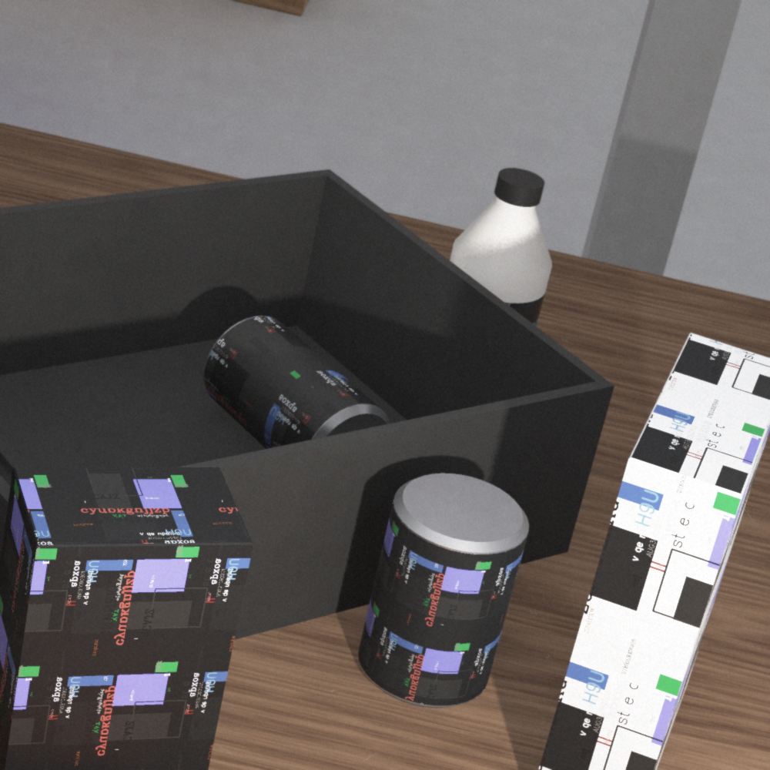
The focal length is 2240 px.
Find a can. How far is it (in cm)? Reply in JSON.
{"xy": [282, 386], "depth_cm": 137.4}
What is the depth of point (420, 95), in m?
4.25
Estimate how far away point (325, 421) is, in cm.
134.5
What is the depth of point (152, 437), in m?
1.40
